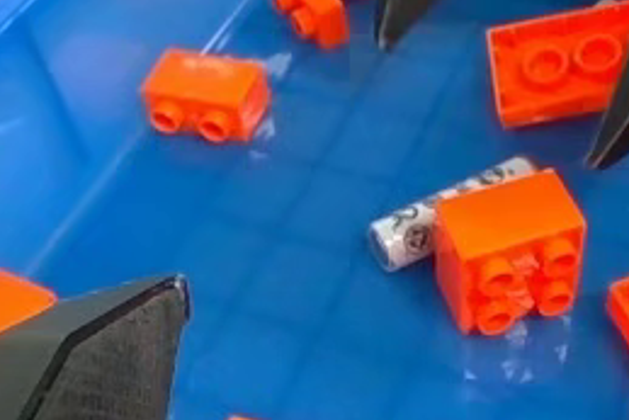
The small orange brick @ 508,251: how wide? Measure in centimeters. Digits only.
3.4
The small orange brick @ 508,251 — depth? Measure in centimeters. Digits only.
20.5
